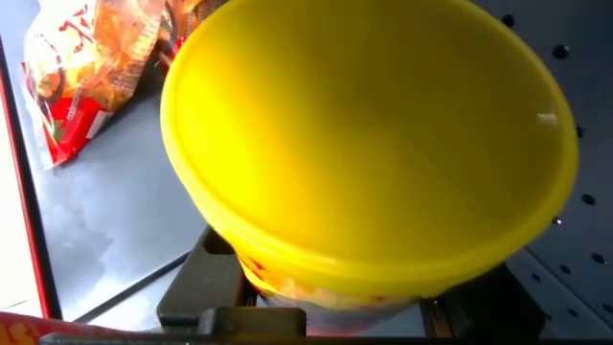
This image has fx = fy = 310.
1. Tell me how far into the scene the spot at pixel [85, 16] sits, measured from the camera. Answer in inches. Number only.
10.4
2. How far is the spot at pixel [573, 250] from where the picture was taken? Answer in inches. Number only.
6.9
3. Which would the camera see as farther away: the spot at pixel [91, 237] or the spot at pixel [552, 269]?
spot at pixel [91, 237]
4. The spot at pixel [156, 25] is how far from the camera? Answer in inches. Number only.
10.8
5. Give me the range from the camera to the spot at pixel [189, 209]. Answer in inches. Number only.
10.7
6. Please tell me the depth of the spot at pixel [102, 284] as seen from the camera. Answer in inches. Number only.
9.5
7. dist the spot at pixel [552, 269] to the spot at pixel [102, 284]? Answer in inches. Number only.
12.3
